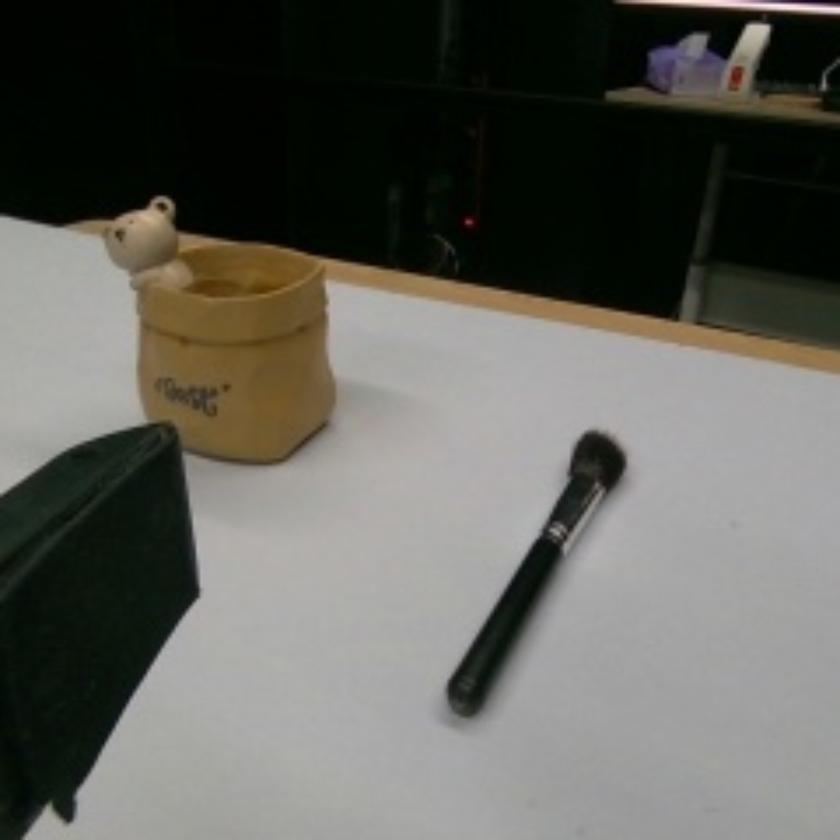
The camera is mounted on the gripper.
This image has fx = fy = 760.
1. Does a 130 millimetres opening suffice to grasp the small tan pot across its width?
Yes
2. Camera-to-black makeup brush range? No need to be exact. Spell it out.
Three hundred eleven millimetres
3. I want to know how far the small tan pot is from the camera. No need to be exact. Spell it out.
Three hundred two millimetres
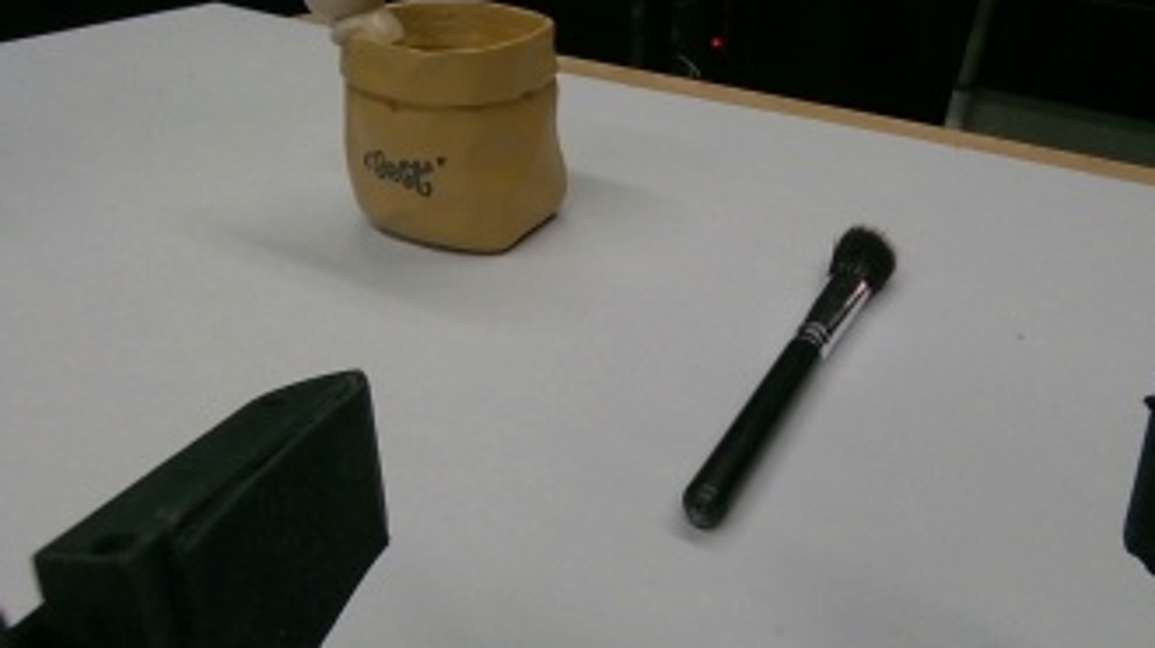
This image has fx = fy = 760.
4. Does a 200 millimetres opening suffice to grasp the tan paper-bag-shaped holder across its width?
Yes
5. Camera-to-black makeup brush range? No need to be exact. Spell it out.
Two hundred sixty-seven millimetres
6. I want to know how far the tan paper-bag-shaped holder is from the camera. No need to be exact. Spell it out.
Two hundred seventy millimetres
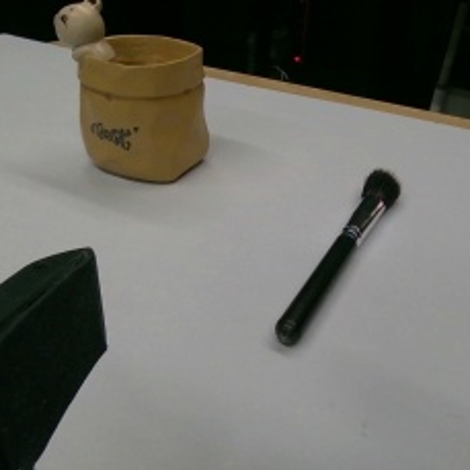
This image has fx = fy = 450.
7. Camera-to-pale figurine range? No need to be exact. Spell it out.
Two hundred fifty-two millimetres
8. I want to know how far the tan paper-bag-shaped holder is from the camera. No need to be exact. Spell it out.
Two hundred fifty-seven millimetres
